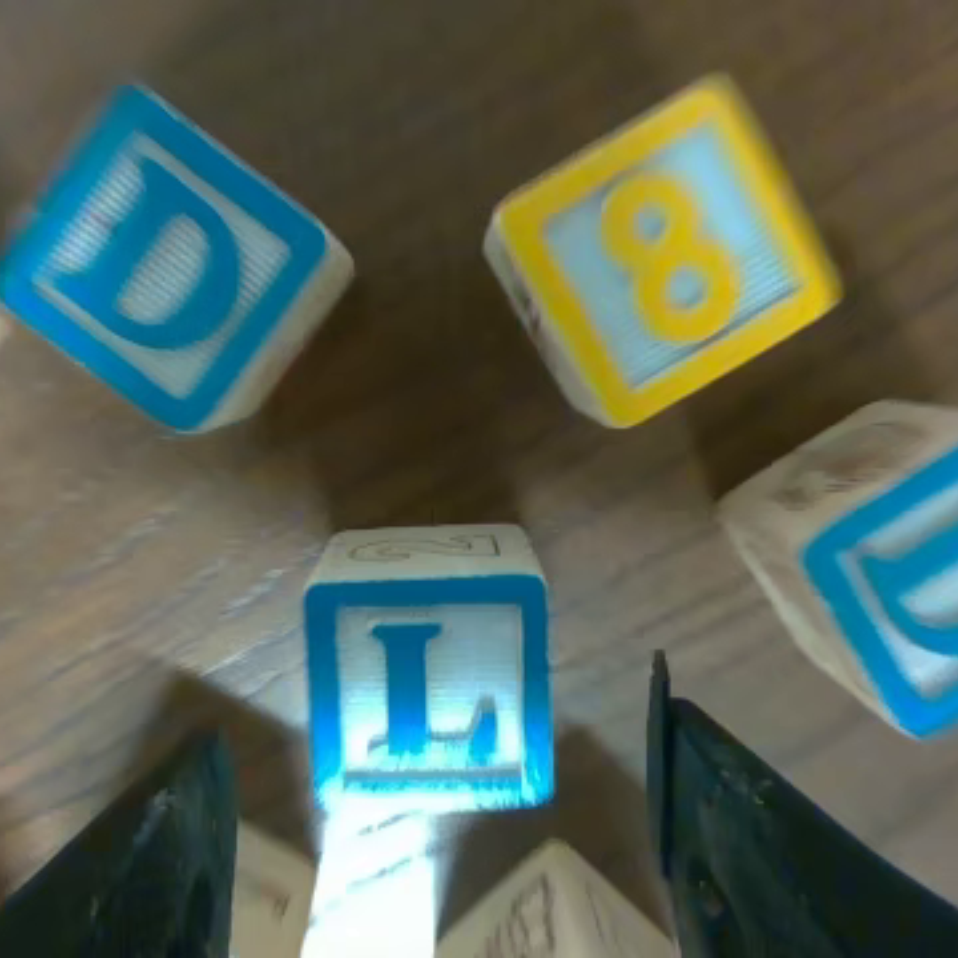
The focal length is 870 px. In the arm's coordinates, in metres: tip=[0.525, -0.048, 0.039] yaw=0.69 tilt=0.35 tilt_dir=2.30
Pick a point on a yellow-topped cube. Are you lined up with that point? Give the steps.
Yellow-topped cube: pixel (653, 248)
Where the gripper would land: (422, 764)
Offset right in the picture ≈ 0.027 m
Offset up in the picture ≈ 0.061 m
Picture right, in the arm's axes = (cos(yaw), sin(yaw)) = (cos(0.69), sin(0.69)) = (0.771, 0.637)
Picture up, in the arm's axes = (-sin(yaw), cos(yaw)) = (-0.637, 0.771)
Move = offset right * picture right + offset up * picture up = 0.027 * (0.771, 0.637) + 0.061 * (-0.637, 0.771) = (-0.018, 0.064) m
Target = tip + move = (0.525, -0.048) + (-0.018, 0.064) = (0.507, 0.016) m
Length of the move = sqrt((-0.018)^2 + 0.064^2) = 0.066 m
Lined up (within 0.02 m)? 0.066 >= 0.02, so no
